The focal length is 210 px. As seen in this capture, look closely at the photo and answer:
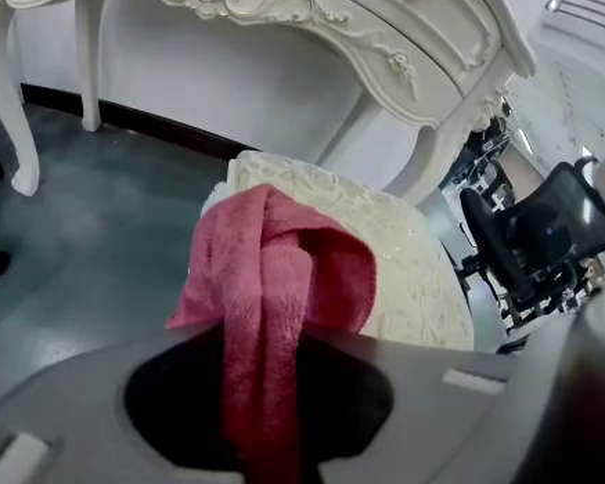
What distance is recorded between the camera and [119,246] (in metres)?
0.42

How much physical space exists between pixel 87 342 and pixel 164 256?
293 mm

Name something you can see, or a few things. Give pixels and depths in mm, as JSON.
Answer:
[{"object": "red cloth", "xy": [273, 309], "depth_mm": 86}]

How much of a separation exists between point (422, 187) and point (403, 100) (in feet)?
0.66

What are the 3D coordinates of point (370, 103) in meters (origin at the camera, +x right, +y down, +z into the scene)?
(0.232, -0.422, 0.574)

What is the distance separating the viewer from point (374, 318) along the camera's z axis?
6.43 inches

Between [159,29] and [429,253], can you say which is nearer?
[429,253]

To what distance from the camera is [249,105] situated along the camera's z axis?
624 millimetres

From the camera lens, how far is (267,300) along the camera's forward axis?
0.09 m

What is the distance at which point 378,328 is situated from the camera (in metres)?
0.16

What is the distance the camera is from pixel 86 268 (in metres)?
0.35

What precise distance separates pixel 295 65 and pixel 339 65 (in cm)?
14.5

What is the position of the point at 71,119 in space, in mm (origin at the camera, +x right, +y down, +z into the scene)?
(-944, -501, 434)

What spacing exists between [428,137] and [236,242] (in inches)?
16.51

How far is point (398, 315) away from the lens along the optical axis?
7.08 inches

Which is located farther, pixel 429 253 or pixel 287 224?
pixel 429 253

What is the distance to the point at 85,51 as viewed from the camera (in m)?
0.24

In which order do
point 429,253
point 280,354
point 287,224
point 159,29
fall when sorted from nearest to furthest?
point 280,354, point 287,224, point 429,253, point 159,29
